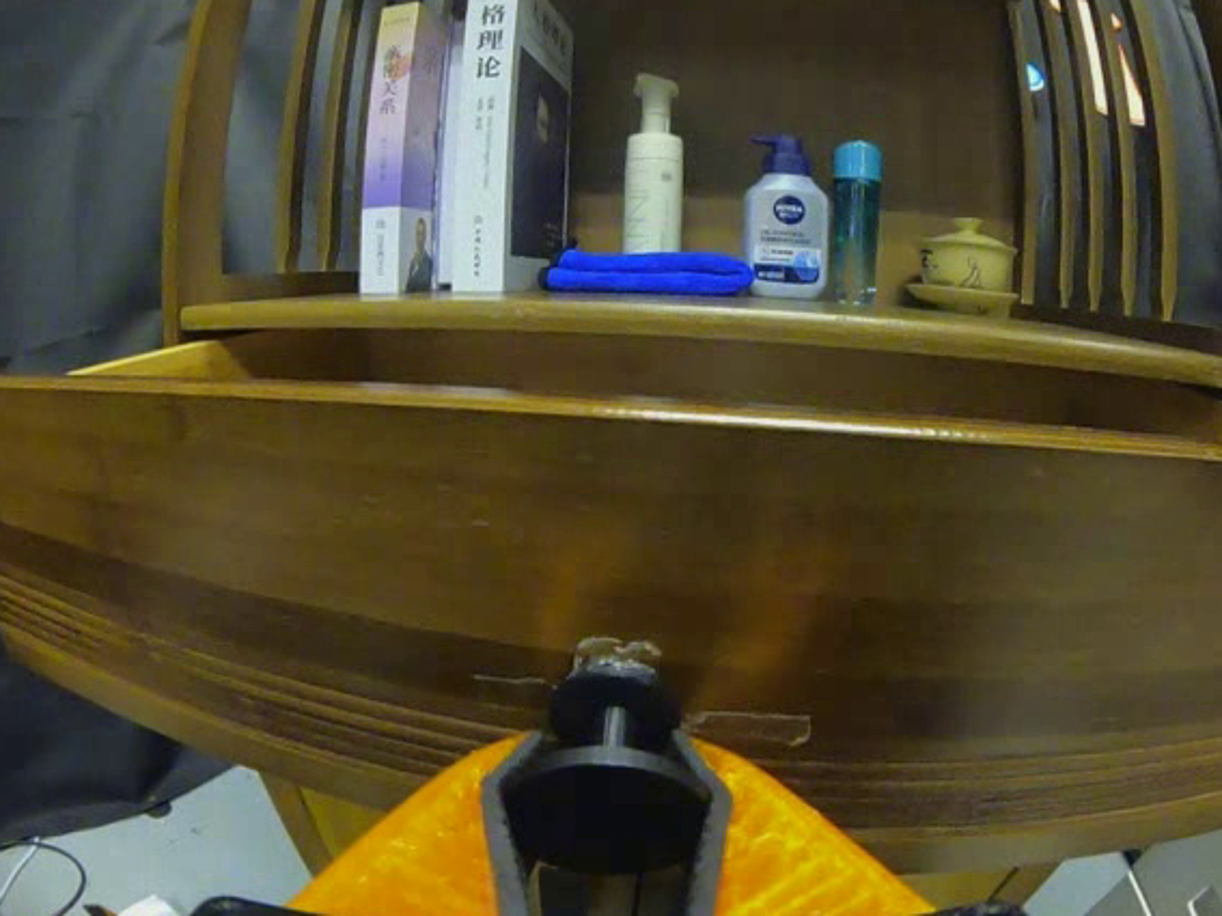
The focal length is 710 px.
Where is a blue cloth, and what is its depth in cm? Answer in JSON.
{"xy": [585, 272], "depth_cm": 43.6}
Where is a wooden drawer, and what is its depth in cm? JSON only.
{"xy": [1026, 595], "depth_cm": 13.4}
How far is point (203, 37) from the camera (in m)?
0.258
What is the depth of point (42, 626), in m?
0.185
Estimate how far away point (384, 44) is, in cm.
36.2
